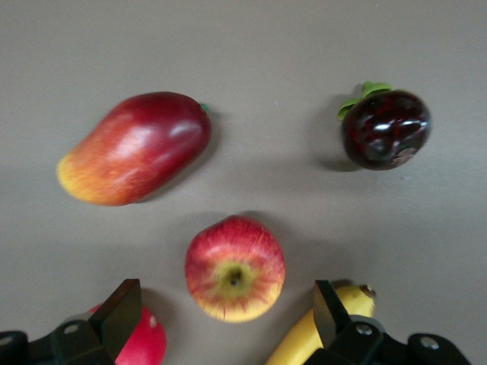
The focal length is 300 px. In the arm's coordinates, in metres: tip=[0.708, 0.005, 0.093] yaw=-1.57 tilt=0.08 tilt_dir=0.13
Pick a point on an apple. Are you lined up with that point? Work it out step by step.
Apple: at (233, 264)
Going straight down, the gripper lands at: (231, 278)
Error right in the picture: about 0.002 m
Error up in the picture: about 0.010 m
Picture right, in the arm's axes = (cos(yaw), sin(yaw)) = (cos(-1.57), sin(-1.57)) = (0.001, -1.000)
Picture up, in the arm's axes = (-sin(yaw), cos(yaw)) = (1.000, 0.001)
Move = error right * picture right + error up * picture up = 0.002 * (0.001, -1.000) + 0.010 * (1.000, 0.001) = (0.010, -0.002) m
New position = tip + move = (0.708, 0.005) + (0.010, -0.002) = (0.718, 0.003) m
Distance to move = sqrt(0.010^2 + (-0.002)^2) = 0.010 m
Lined up (within 0.02 m)? 0.010 < 0.02, so yes
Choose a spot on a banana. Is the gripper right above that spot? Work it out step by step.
Banana: at (301, 341)
Going straight down, the gripper lands at: (231, 278)
Error right in the picture: about 0.052 m
Error up in the picture: about -0.062 m
Picture right, in the arm's axes = (cos(yaw), sin(yaw)) = (cos(-1.57), sin(-1.57)) = (0.001, -1.000)
Picture up, in the arm's axes = (-sin(yaw), cos(yaw)) = (1.000, 0.001)
Move = error right * picture right + error up * picture up = 0.052 * (0.001, -1.000) + (-0.062) * (1.000, 0.001) = (-0.062, -0.052) m
New position = tip + move = (0.708, 0.005) + (-0.062, -0.052) = (0.646, -0.047) m
Distance to move = sqrt((-0.062)^2 + (-0.052)^2) = 0.081 m
Lined up (within 0.02 m)? 0.081 >= 0.02, so no
